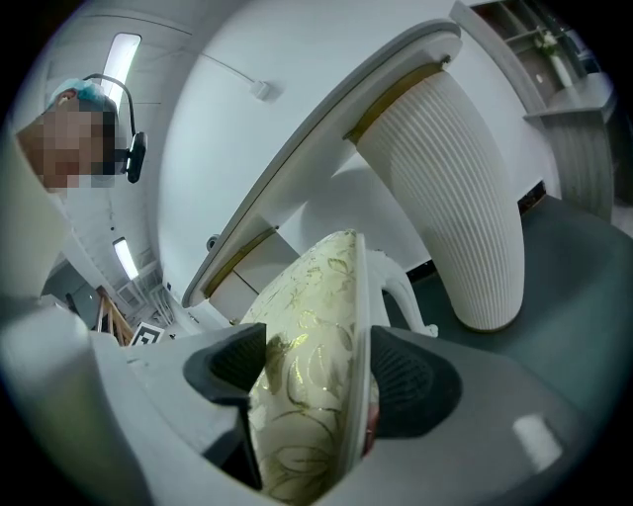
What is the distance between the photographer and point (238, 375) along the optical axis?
0.059 meters

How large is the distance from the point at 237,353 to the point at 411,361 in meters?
0.079

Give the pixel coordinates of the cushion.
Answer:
(307, 395)

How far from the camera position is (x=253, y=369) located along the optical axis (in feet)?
0.240

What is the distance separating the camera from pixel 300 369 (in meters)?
0.075

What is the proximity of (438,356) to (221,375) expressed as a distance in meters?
0.087

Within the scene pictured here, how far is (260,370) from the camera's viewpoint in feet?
0.266

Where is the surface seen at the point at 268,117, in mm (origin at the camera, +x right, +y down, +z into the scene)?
(-124, -345, 291)

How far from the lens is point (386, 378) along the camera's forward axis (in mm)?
61

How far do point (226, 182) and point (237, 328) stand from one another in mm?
462

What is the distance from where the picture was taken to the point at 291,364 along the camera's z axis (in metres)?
0.078

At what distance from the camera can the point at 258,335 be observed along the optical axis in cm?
7.9

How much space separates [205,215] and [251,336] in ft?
1.699

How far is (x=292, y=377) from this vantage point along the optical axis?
7.3 centimetres

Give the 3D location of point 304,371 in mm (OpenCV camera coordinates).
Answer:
(-8, 70, 74)
